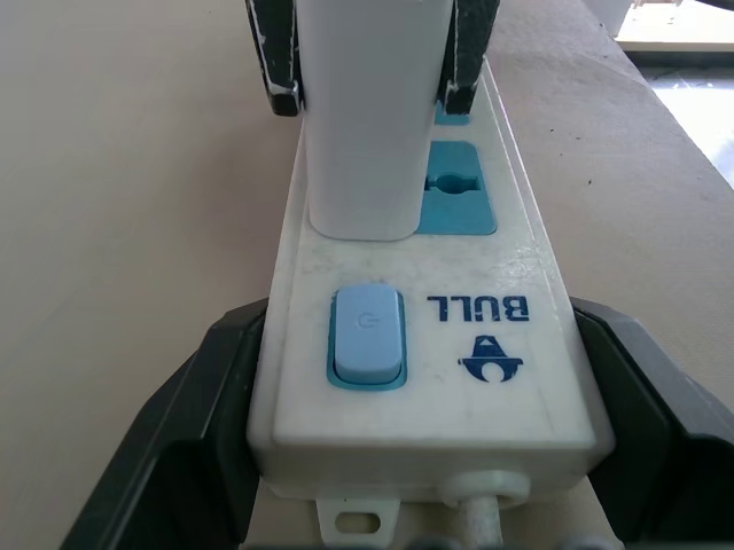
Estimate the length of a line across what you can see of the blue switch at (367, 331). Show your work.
Real span ≈ 1.9 cm
Edge pixels: (367, 283), (367, 390)
Apparent span = 390 - 283 = 107 px
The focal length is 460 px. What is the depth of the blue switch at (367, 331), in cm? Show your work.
Depth = focal length × real span / apparent span = 460 × 1.9 / 107 = 8.2 cm
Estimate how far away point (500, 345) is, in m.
0.078
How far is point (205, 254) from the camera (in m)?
0.129
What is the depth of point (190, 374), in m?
0.069
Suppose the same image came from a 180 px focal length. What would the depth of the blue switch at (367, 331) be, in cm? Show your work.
Depth = focal length × real span / apparent span = 180 × 1.9 / 107 = 3.2 cm
